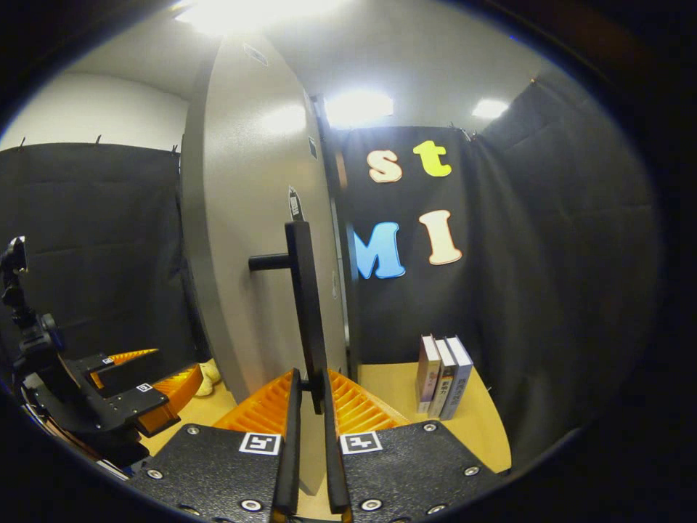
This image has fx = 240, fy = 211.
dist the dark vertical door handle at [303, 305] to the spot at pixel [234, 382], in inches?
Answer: 2.4 in.
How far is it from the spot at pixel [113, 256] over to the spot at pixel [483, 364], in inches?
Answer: 53.5 in.
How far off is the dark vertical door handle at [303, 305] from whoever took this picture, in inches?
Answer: 4.3 in.
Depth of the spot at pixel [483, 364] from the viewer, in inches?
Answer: 27.2 in.
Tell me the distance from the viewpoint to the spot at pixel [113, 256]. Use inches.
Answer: 17.6 in.
